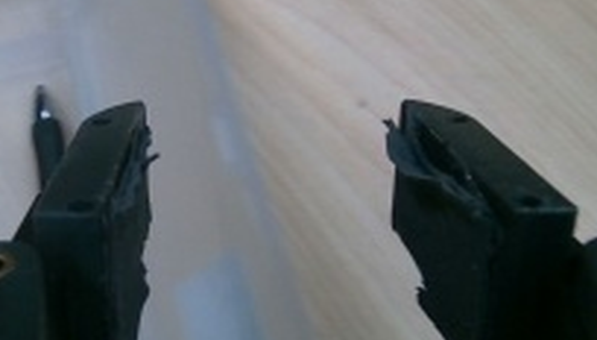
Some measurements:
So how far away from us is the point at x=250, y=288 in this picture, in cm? The camera is 21.1cm from the point at x=250, y=288.
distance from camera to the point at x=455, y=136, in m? Maybe 0.091m.
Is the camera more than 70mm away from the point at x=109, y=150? yes
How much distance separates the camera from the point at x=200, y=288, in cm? 20.9cm or so.
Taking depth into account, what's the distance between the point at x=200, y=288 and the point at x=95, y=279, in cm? ~14.1cm
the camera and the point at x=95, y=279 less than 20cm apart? yes
